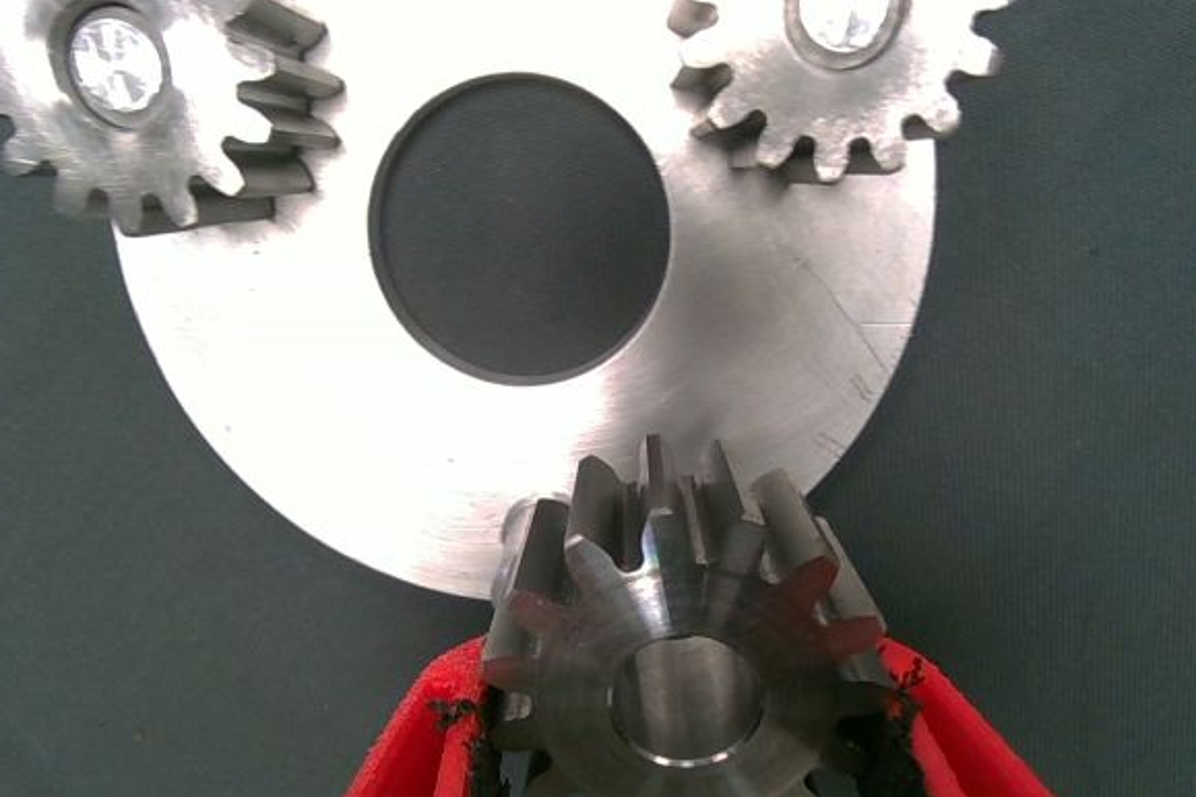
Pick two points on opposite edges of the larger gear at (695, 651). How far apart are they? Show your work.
Real size ≈ 4.0 cm
Opposite edges: (494, 619), (886, 682)
Size in the image = √((886 - 494)² + (682 - 619)²) = 397 px
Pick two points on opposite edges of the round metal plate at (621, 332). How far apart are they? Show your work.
Real size ≈ 9.8 cm
Opposite edges: (339, 151), (829, 466)
Size in the image = √((829 - 339)² + (466 - 151)²) = 583 px
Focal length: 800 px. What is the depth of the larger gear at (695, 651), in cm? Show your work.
Distance = focal length × real size / size in the image = 800 × 4.0 / 397 = 8.1 cm
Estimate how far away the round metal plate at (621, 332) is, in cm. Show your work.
Distance = focal length × real size / size in the image = 800 × 9.8 / 583 = 13.4 cm
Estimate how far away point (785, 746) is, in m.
0.081
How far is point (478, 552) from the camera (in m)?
0.149
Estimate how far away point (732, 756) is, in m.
0.082
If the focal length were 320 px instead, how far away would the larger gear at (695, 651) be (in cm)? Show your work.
Distance = focal length × real size / size in the image = 320 × 4.0 / 397 = 3.2 cm
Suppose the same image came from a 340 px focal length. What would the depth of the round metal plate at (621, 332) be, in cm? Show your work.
Distance = focal length × real size / size in the image = 340 × 9.8 / 583 = 5.7 cm
